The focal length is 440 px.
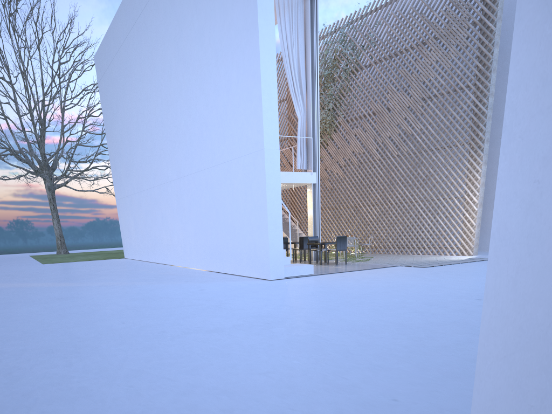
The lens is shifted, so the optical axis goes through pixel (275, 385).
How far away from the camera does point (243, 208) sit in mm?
5428

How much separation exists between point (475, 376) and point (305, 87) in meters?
7.66

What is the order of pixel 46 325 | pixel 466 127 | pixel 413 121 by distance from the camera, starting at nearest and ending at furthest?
pixel 46 325, pixel 466 127, pixel 413 121

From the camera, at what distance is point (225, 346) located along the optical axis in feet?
7.88

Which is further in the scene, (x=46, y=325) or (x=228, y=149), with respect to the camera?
(x=228, y=149)

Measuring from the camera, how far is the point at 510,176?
2.02 ft

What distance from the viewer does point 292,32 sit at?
656 centimetres

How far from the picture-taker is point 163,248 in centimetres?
848

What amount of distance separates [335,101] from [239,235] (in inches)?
197

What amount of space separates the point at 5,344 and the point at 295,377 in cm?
193

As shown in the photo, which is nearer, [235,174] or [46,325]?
[46,325]

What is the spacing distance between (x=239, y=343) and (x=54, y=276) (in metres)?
6.06

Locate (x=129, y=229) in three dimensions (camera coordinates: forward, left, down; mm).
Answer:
(10457, 3463, -3665)

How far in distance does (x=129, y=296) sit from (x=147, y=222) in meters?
5.32

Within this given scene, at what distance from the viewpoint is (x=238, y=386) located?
1785 millimetres

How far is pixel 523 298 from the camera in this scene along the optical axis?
0.64m

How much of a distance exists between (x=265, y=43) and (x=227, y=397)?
4.46m

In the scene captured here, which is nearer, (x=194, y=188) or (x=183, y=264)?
(x=194, y=188)

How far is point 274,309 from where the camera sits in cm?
339

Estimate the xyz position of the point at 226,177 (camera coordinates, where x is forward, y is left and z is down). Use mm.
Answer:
(5639, 627, -2641)

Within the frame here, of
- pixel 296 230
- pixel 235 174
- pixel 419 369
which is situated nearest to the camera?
pixel 419 369

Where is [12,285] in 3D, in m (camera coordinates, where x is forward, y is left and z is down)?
(6.09, 3.62, -1.37)

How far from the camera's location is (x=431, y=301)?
3443mm
